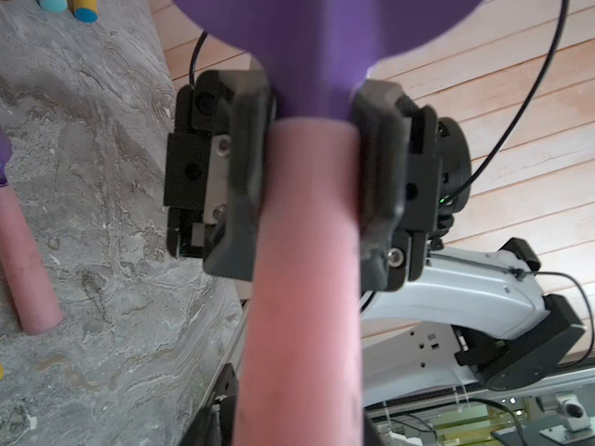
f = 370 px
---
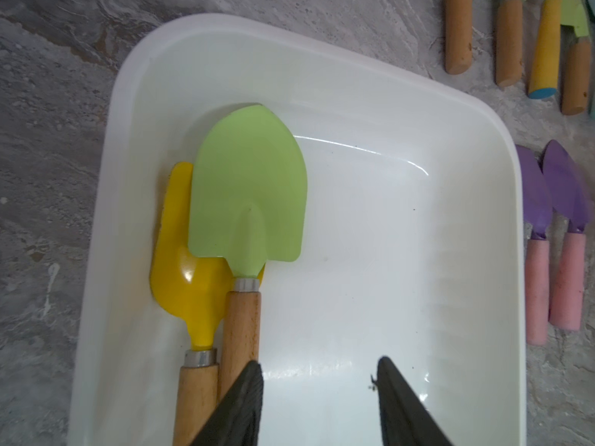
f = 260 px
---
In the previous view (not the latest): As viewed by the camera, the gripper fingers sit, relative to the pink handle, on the right.
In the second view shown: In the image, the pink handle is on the right.
